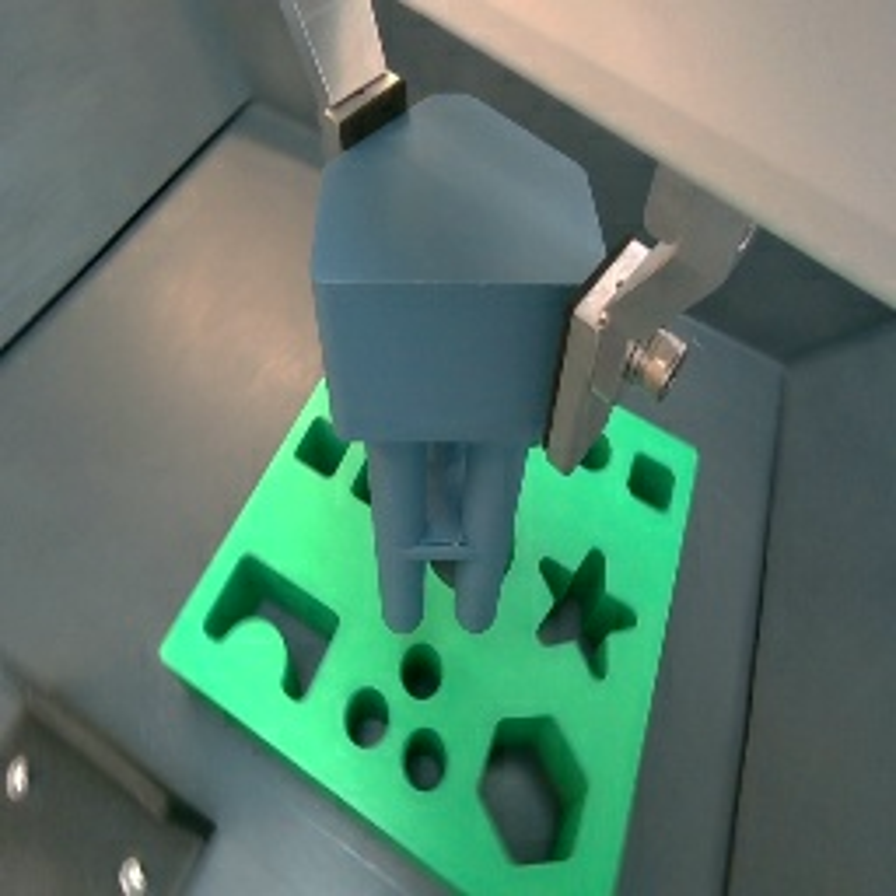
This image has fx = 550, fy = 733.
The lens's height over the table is 12.9 inches.
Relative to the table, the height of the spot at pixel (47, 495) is 0.0 inches.
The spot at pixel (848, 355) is 1.8 inches above the table.
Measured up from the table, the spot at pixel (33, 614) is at 0.0 inches.
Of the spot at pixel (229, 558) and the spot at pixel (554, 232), the spot at pixel (554, 232) is higher.
